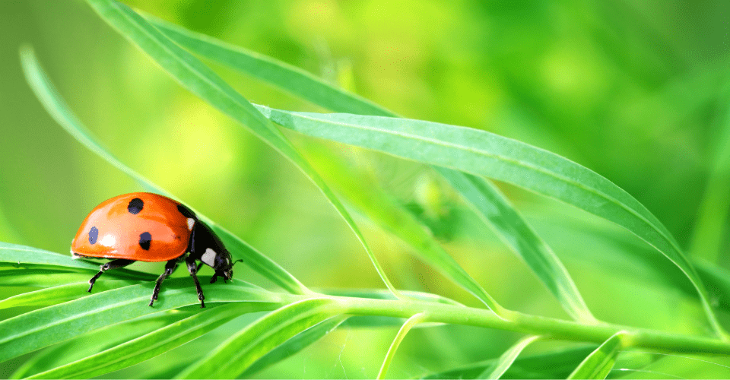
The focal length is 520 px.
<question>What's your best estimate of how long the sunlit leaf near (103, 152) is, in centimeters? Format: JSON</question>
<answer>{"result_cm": 1.7}</answer>
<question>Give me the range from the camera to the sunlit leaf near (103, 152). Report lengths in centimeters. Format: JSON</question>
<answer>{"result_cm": 2.3}</answer>
